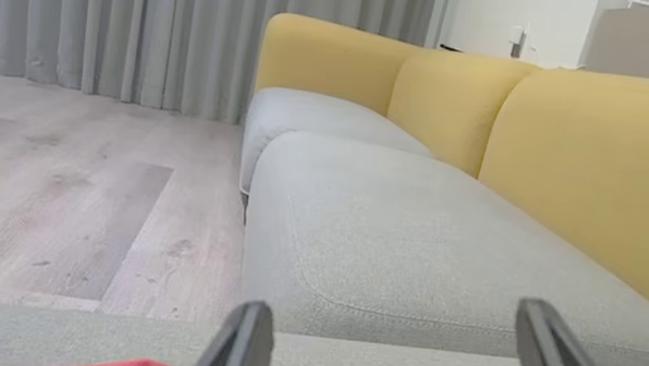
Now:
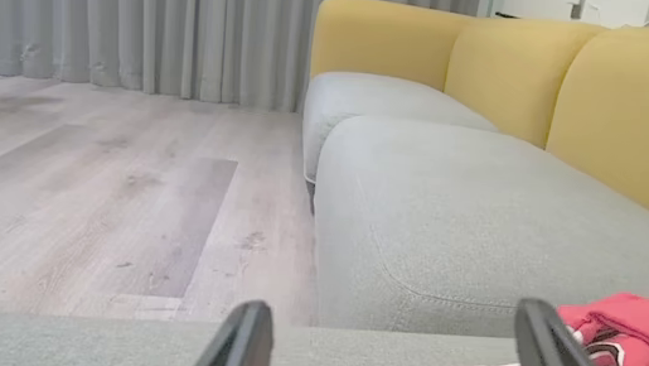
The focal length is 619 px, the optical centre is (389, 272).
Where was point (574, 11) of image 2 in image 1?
[513, 50]
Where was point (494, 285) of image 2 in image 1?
[406, 298]
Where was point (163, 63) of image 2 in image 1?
[103, 64]
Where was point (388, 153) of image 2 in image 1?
[321, 168]
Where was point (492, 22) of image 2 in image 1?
[436, 53]
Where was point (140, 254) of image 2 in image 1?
[60, 253]
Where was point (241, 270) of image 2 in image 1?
[164, 276]
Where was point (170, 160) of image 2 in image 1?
[102, 162]
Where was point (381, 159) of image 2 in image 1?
[312, 174]
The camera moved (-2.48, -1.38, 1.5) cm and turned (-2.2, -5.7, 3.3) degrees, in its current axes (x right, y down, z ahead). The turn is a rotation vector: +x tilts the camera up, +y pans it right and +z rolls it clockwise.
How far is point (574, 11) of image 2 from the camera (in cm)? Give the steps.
Match in image 1: (513, 50)
Lens distortion: small
Corrected for the turn = (513, 50) rotated by (2.2, 5.7, -3.3) degrees = (567, 8)
Shift in x = 567 - 574 = -7 px, too small to triangulate
Depth by eye: about 229.0 cm
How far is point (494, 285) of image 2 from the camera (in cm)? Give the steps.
Match in image 1: (406, 298)
Lens distortion: small
Corrected for the turn = (406, 298) rotated by (2.2, 5.7, -3.3) degrees = (469, 272)
Shift in x = 469 - 494 = -25 px
Pixels from centre = 469 - 389 = 80 px
Depth = (focal length * move right - pixels from centre * move ahead) / shift = (619 * (-2.48) - 80 * 1.5) / (-25) = (-1535.12 - 120) / (-25) = -1655.12 / (-25) = 66.2 cm
